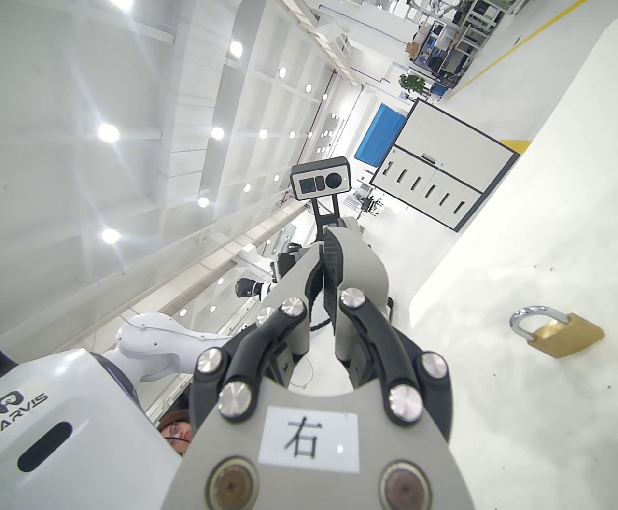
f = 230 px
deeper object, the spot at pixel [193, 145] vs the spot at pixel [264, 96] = spot at pixel [264, 96]
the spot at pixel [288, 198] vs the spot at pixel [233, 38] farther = spot at pixel [288, 198]
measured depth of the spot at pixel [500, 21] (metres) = 4.2
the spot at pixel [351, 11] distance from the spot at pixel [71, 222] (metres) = 6.5
